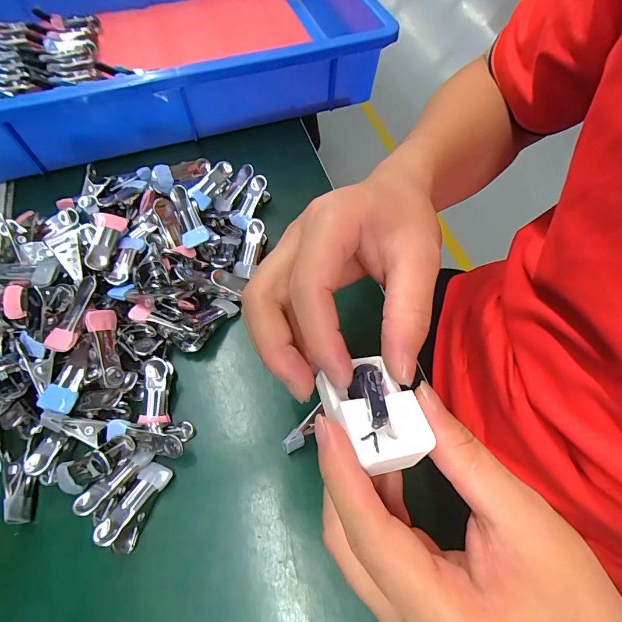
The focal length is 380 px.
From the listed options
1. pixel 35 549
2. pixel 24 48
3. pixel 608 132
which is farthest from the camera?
pixel 24 48

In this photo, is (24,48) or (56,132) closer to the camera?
(56,132)

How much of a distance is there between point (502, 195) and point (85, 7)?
60.3cm

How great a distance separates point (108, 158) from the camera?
388mm

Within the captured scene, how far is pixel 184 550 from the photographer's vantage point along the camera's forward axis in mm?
231

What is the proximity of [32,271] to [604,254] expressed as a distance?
0.369 m

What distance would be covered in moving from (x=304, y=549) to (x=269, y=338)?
14.9cm

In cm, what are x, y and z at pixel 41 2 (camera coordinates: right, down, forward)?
(-35.1, -40.2, 49.6)

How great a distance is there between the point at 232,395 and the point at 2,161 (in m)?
0.310

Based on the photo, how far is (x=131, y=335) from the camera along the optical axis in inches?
10.94

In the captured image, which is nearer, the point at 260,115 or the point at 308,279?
the point at 308,279

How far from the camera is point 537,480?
30.6 cm

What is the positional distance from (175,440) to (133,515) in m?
0.047

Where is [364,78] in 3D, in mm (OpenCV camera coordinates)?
(56, -243, 397)

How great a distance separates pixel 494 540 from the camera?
14.3 cm

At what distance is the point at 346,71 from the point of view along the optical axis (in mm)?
381

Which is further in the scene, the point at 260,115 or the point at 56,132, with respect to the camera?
the point at 260,115

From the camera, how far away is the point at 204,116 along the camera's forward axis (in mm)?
376

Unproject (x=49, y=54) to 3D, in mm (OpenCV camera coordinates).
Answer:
(-282, -277, 410)

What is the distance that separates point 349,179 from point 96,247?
143.3cm

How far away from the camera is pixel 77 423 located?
24.3 cm

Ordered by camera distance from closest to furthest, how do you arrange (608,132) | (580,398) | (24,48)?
1. (608,132)
2. (580,398)
3. (24,48)

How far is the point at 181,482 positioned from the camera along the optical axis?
25.0cm
